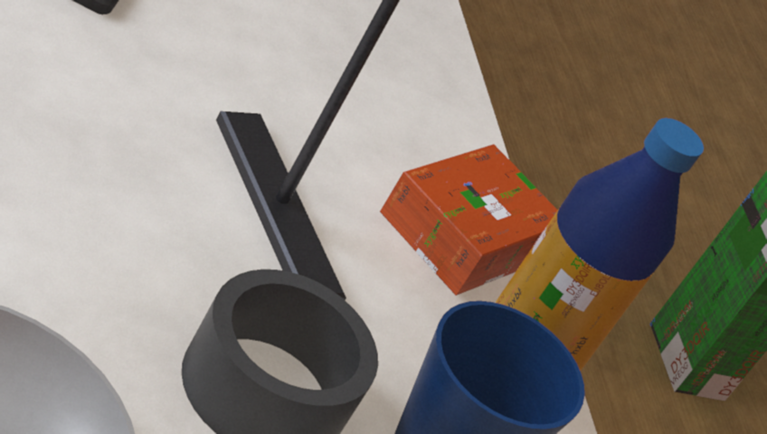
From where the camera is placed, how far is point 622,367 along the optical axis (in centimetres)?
259.4

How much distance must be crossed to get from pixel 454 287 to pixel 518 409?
0.436 feet

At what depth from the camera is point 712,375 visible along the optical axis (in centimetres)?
258.6

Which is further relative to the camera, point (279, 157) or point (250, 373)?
point (279, 157)

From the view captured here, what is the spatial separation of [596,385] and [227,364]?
1626 millimetres

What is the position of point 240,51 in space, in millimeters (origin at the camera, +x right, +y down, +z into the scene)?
(-98, -113, 1248)

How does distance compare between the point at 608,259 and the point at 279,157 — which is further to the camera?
the point at 279,157

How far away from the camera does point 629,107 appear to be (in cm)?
311.4

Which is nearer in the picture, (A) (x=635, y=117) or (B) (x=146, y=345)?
(B) (x=146, y=345)

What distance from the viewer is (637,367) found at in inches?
102.68

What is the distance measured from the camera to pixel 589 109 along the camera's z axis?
3052mm

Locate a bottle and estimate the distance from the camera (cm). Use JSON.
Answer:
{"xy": [605, 241], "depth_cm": 101.9}

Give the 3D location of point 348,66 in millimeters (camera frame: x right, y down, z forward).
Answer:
(-20, -88, 1066)

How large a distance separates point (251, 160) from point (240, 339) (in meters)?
0.147

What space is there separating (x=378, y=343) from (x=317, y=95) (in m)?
0.226

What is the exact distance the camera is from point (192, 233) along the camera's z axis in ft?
3.591

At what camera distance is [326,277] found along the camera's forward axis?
3.607 ft

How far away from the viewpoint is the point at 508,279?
119.5 cm
